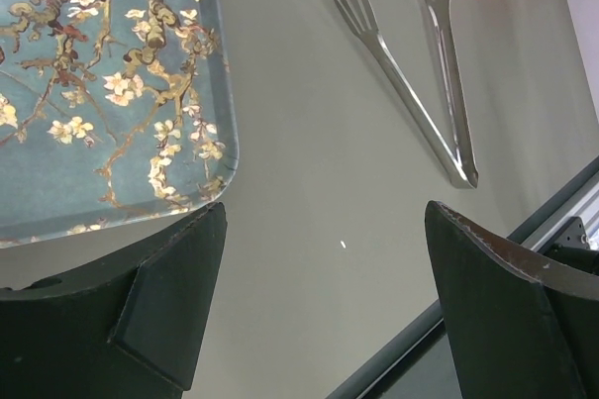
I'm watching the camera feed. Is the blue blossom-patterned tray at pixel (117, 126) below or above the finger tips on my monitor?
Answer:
above
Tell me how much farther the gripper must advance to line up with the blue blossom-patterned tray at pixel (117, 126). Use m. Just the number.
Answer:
0.111
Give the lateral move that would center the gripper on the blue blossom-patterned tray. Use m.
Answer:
left 0.146
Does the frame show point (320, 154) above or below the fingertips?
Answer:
above
